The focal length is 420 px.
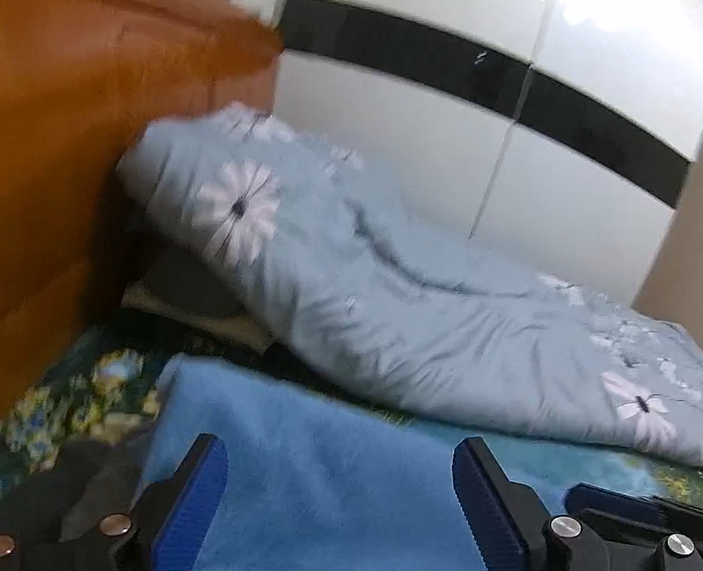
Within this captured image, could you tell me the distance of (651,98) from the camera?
1524 millimetres

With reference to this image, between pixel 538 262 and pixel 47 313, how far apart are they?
6.322 ft

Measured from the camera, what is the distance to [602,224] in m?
1.796

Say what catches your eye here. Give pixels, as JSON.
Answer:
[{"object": "blue fleece", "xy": [328, 532]}]

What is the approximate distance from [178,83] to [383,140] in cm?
114.8

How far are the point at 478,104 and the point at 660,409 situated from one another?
4.485ft

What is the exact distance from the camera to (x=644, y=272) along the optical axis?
73.43 inches

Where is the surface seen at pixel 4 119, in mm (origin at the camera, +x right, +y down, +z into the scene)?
(-344, -181, 299)

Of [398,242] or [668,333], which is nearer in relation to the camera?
[398,242]

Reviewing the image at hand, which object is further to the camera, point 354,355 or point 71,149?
point 354,355

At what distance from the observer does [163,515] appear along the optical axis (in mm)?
71

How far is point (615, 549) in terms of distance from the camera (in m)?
0.063

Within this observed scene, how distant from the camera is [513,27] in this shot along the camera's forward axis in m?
1.479

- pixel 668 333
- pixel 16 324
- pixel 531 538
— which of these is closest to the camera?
pixel 531 538

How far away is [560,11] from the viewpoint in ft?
4.649

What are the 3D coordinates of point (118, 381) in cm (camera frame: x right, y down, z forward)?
(-32.5, 12.8, 51.9)

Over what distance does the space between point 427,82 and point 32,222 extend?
5.230ft

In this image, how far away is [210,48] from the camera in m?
0.790
